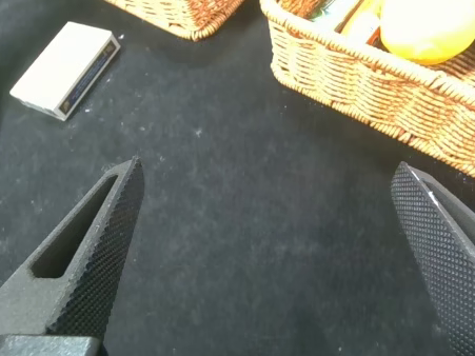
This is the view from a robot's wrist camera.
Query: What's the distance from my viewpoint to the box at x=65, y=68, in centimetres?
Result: 31.4 centimetres
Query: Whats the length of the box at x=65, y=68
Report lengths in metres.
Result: 0.097 metres
